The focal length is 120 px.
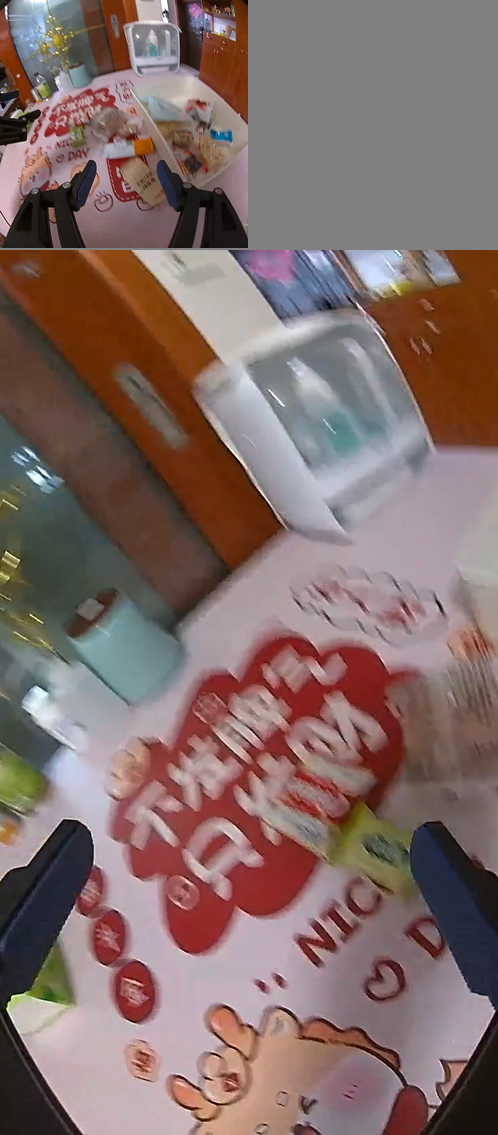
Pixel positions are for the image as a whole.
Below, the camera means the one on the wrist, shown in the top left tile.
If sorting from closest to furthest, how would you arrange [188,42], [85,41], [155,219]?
[155,219] → [85,41] → [188,42]

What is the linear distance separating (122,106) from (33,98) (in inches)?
27.84

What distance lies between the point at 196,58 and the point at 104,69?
274.3 centimetres

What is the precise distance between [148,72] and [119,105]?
27.4cm

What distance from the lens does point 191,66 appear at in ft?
8.131

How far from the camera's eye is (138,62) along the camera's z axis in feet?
1.650

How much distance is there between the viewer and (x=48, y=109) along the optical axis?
0.538m

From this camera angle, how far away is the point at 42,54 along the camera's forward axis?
0.509 metres

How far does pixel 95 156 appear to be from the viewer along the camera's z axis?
299mm

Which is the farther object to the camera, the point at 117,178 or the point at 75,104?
the point at 75,104

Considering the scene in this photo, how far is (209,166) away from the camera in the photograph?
0.200 meters

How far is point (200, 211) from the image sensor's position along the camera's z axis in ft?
0.501

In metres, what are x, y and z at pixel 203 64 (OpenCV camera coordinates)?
(1.431, -1.122, 1.562)

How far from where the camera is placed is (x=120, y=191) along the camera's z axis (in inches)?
8.82

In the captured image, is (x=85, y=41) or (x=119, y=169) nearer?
(x=119, y=169)

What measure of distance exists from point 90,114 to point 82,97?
0.163m

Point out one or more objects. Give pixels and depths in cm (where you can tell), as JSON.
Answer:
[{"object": "small green packet", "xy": [77, 136], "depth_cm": 34.0}, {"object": "red-and-white wrapper", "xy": [199, 108], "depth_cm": 27.9}, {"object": "pale blue bag", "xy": [162, 108], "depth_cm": 28.8}, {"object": "small blue packet", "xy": [221, 134], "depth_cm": 23.7}, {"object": "white bin", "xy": [164, 133]}, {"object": "tan paper packet", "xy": [142, 181], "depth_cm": 22.2}]

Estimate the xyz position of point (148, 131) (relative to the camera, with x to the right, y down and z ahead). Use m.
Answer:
(0.064, 0.020, 0.304)
